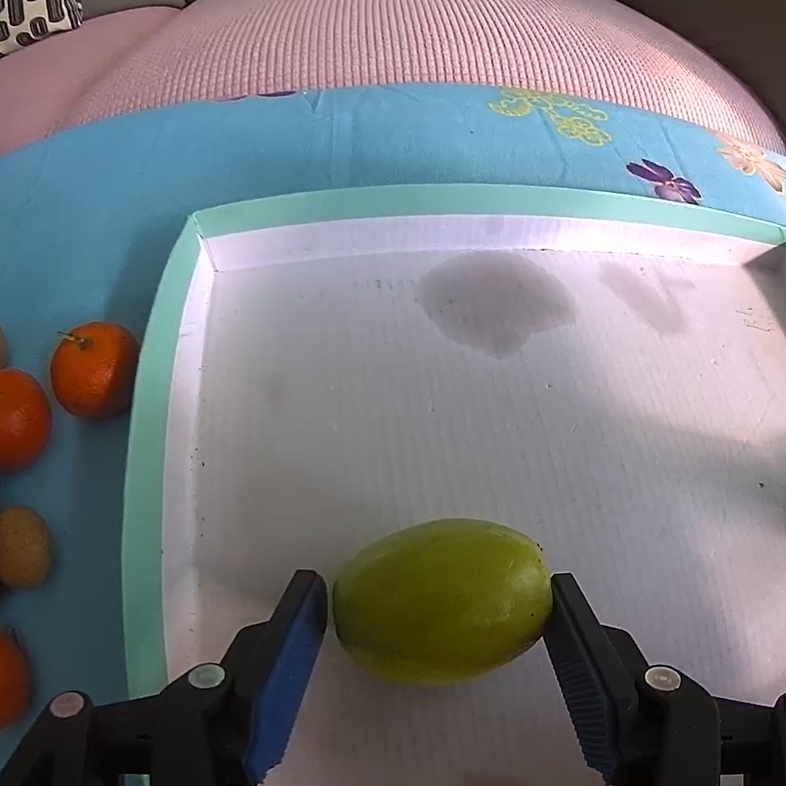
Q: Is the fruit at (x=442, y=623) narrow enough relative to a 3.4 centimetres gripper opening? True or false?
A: false
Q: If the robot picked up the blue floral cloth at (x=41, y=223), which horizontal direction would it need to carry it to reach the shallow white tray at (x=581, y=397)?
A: right
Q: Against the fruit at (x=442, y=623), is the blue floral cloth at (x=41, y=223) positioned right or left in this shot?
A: left
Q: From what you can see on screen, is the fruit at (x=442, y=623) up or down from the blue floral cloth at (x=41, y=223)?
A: down
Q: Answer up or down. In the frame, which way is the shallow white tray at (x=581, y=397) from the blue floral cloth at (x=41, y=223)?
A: down
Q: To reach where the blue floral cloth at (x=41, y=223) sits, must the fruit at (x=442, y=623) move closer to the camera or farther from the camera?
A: farther
